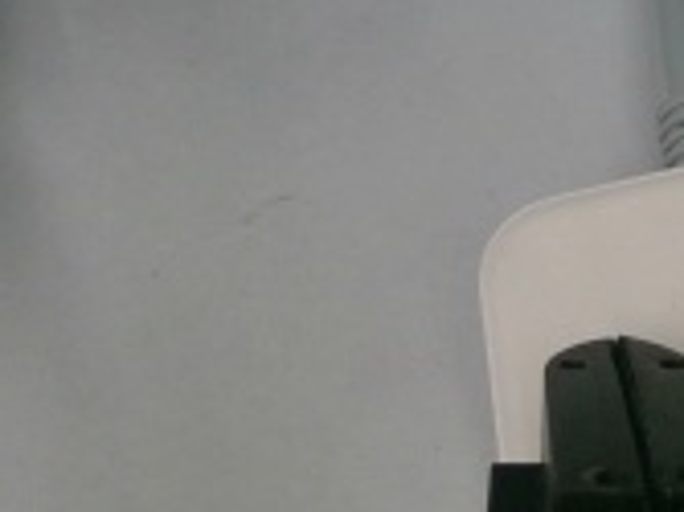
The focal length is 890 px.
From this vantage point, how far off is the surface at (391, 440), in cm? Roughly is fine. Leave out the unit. 15
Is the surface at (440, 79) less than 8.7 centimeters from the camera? no
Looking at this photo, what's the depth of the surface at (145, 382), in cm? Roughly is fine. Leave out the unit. 18
